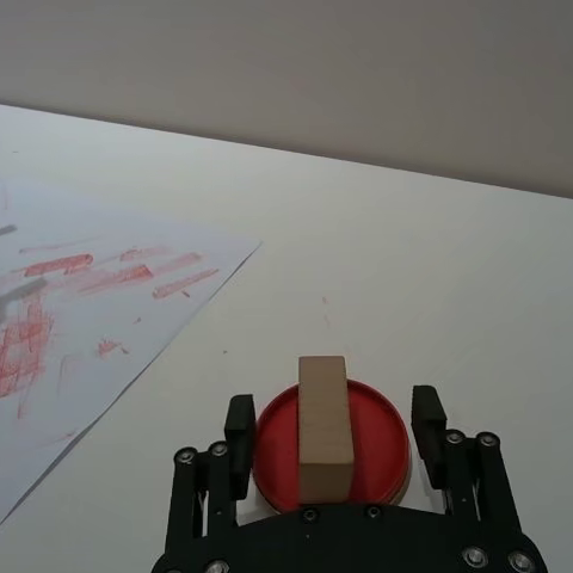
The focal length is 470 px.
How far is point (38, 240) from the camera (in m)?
0.321
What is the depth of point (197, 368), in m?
0.233
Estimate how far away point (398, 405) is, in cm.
21.3
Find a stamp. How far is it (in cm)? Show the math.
Location: (325, 445)
Opposite edges: (299, 429), (351, 429)
Apparent size = 351 - 299 = 52 px
Real size ~ 1.7 cm
Depth = focal length * real size / apparent size = 470 * 1.7 / 52 = 15.4 cm
